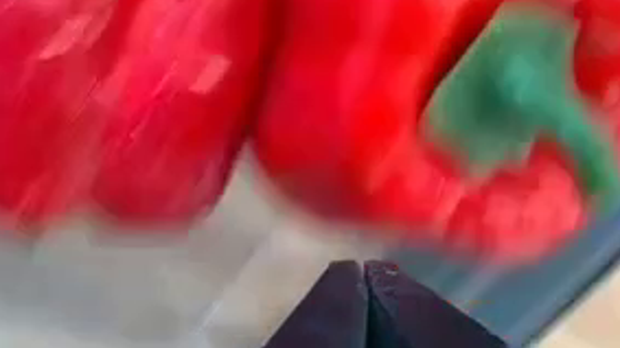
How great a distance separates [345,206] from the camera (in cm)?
11.9

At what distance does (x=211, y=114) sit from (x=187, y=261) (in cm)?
11.5

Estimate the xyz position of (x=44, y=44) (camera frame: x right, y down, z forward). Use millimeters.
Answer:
(-40, -19, 106)

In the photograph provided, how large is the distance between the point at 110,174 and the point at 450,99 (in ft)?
0.183

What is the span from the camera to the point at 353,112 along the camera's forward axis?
0.112 meters

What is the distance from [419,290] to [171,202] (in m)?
0.047

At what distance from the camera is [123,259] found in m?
0.216

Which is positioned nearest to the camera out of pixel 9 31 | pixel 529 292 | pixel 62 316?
pixel 9 31

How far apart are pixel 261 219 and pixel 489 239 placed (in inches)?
4.23

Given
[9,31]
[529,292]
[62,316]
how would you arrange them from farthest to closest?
[529,292] > [62,316] > [9,31]

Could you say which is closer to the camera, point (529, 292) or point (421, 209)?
point (421, 209)

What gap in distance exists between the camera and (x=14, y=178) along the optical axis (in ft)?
0.359

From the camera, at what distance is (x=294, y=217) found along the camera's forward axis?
0.228 m

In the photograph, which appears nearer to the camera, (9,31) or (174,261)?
(9,31)

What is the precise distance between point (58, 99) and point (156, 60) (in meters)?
0.016

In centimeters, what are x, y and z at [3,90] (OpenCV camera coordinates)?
(-4.6, -1.2, 10.6)

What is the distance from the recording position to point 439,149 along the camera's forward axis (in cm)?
11.6

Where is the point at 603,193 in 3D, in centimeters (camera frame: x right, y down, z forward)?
(5.5, 0.4, 13.3)

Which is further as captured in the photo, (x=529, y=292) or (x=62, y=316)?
(x=529, y=292)

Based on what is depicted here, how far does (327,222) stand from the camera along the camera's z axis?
12.6 cm

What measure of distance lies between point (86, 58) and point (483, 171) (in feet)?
0.220

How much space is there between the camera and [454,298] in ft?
0.867

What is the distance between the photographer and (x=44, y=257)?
20.6 cm
